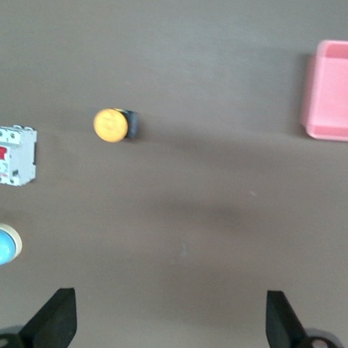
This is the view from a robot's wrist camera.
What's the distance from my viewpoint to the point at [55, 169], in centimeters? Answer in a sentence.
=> The range from the camera to the point at [55, 169] is 50.2 cm.
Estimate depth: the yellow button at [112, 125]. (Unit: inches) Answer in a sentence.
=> The yellow button at [112, 125] sits 15.5 in from the camera.
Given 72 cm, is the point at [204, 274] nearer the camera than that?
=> Yep.
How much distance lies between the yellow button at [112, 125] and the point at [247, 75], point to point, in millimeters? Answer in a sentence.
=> The direct distance between the yellow button at [112, 125] and the point at [247, 75] works out to 193 mm.
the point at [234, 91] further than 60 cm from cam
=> Nope.
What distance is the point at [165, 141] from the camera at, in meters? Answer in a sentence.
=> The point at [165, 141] lies at roughly 0.471 m from the camera.
